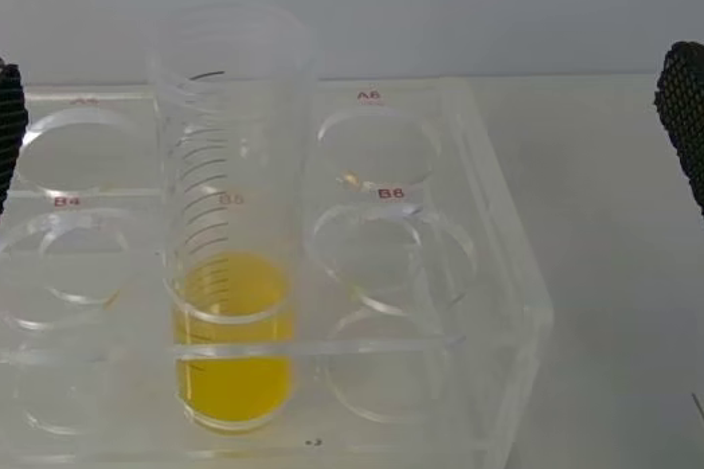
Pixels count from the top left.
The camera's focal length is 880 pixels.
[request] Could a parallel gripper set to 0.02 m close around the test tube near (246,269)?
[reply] No
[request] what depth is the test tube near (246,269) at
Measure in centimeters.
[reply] Estimated at 19.3 cm.
